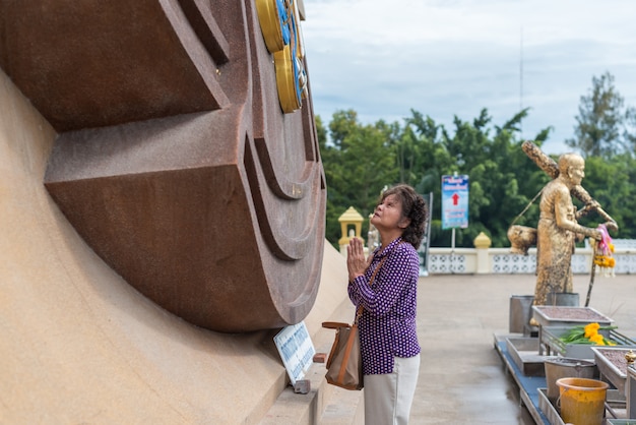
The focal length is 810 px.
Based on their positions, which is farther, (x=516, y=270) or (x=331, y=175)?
(x=331, y=175)

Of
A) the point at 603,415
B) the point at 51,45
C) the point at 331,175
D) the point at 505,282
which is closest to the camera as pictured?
the point at 51,45

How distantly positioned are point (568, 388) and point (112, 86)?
2903 mm

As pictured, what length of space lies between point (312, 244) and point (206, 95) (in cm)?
174

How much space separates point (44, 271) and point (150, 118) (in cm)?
75

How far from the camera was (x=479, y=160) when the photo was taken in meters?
23.5

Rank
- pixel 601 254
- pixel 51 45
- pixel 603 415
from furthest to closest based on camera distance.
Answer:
pixel 601 254 > pixel 603 415 > pixel 51 45

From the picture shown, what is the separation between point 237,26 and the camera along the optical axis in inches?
129

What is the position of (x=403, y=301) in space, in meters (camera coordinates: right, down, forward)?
(0.36, 0.37, 3.39)

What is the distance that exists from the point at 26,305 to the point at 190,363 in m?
0.80

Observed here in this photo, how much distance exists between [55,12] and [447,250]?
14417 mm

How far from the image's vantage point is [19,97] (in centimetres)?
289

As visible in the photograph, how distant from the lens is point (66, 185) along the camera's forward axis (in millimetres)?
2881

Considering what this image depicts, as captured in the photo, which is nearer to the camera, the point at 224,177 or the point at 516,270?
the point at 224,177

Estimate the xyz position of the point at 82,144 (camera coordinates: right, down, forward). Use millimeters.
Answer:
(-869, -250, 3012)

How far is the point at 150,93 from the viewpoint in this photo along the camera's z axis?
2.95 meters

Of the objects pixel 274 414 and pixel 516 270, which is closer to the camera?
pixel 274 414

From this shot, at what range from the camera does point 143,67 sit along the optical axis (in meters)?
2.87

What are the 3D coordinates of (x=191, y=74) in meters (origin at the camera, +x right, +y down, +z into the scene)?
(-0.45, -0.49, 2.90)

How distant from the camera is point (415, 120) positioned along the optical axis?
25422mm

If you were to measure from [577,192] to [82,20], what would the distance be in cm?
614

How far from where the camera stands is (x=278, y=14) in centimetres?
383

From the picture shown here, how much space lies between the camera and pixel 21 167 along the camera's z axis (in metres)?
2.76
